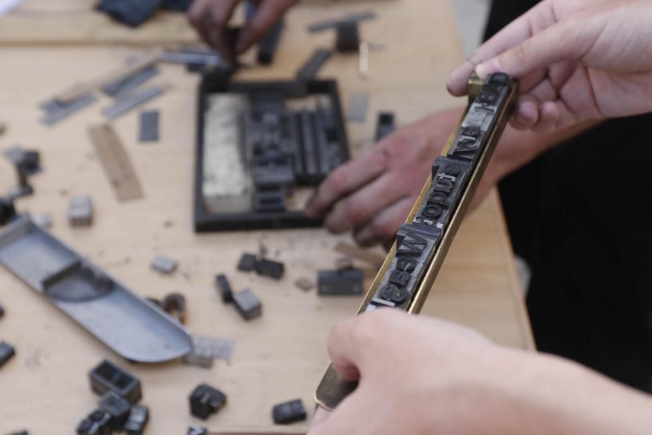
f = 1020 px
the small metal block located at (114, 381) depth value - 665 millimetres
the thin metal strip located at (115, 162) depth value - 832 millimetres
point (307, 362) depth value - 695 millimetres
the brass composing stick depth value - 564 millimetres
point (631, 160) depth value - 900 millimetres
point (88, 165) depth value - 831 millimetres
